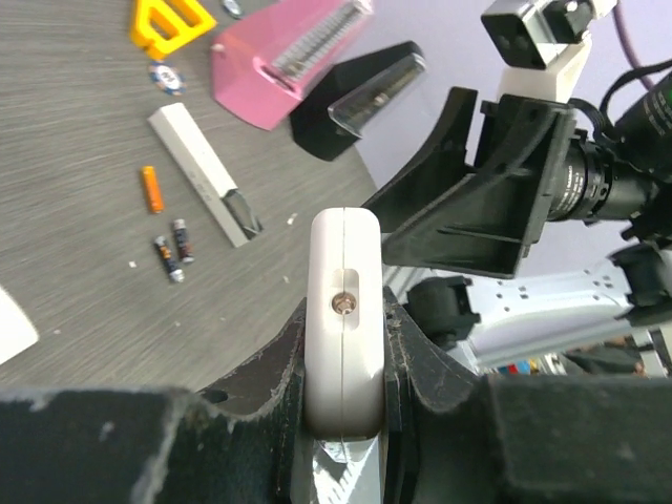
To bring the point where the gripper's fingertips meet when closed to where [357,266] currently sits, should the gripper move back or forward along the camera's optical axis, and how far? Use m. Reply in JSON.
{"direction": "back", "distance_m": 0.048}

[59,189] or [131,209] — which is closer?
[59,189]

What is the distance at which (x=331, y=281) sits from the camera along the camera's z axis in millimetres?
100

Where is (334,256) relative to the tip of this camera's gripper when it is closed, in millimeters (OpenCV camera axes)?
(-6, -18, -47)

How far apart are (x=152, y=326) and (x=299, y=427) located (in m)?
0.313

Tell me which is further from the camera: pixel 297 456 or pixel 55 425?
pixel 297 456

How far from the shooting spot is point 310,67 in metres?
0.541

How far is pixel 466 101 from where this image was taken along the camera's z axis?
0.985ft

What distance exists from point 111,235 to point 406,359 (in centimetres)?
34.7

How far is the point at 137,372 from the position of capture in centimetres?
35.2

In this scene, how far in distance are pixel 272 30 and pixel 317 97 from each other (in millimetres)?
129

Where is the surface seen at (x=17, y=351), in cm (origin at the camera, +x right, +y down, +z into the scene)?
(-19.9, 6.2, 29.3)

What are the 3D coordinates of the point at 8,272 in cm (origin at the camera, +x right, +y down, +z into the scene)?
(-21.5, 1.4, 30.9)

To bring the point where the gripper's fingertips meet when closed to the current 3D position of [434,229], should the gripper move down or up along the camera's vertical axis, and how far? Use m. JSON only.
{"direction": "up", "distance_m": 0.031}

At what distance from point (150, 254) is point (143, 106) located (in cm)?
15.6

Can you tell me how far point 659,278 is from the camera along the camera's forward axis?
510mm

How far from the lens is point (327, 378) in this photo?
93 mm

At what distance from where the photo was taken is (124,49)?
18.04 inches

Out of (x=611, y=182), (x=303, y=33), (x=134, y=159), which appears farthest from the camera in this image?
(x=303, y=33)

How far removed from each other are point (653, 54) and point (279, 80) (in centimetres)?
53.8

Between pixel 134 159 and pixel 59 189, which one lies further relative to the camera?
pixel 134 159

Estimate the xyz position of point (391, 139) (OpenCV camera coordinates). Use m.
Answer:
(0.100, -0.202, 0.810)

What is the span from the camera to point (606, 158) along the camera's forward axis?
0.289m

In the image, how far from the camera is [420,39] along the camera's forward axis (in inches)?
29.05

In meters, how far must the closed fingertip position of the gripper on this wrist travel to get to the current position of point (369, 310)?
0.051

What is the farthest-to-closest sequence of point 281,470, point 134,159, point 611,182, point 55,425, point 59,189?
1. point 134,159
2. point 59,189
3. point 611,182
4. point 281,470
5. point 55,425

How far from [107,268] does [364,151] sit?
22.00 inches
